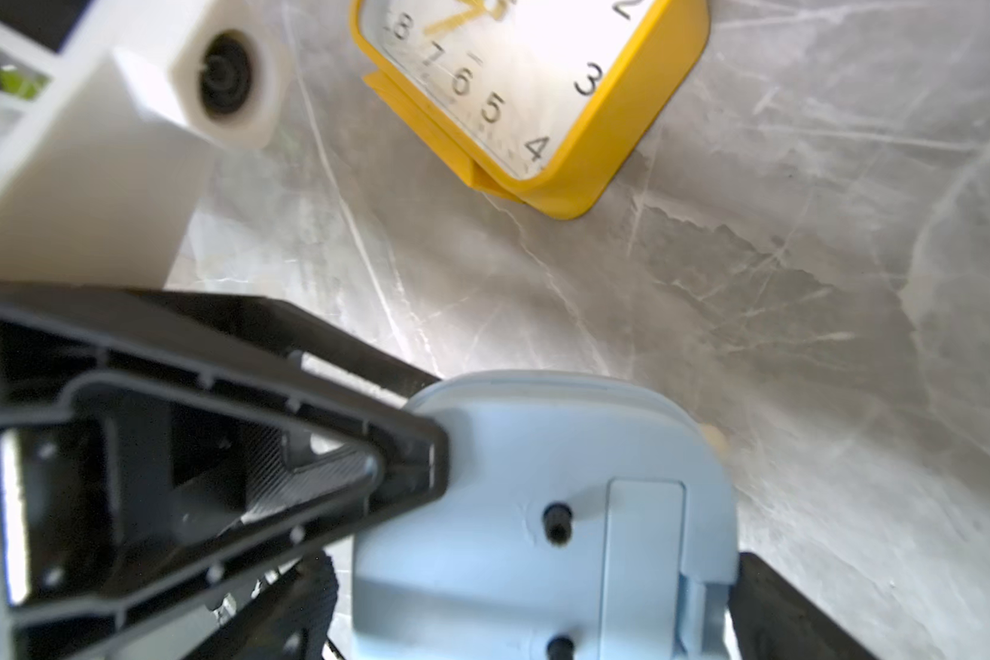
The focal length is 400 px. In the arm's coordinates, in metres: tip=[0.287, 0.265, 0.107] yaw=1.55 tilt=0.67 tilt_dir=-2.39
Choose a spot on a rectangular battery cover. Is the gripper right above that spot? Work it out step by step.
Rectangular battery cover: at (641, 584)
Where the gripper would land: (530, 574)
Error right in the image ≈ 0.025 m
Error up in the image ≈ 0.003 m
Image right, in the arm's axes = (cos(yaw), sin(yaw)) = (cos(1.55), sin(1.55)) = (0.021, 1.000)
Image up, in the arm's axes = (-sin(yaw), cos(yaw)) = (-1.000, 0.021)
Move = error right × image right + error up × image up = 0.025 × (0.021, 1.000) + 0.003 × (-1.000, 0.021) = (-0.002, 0.025) m
Target = tip + move = (0.287, 0.265) + (-0.002, 0.025) = (0.285, 0.290) m
Distance to move = √((-0.002)² + 0.025²) = 0.025 m
Lined up (within 0.02 m)? 0.025 ≥ 0.02, so no
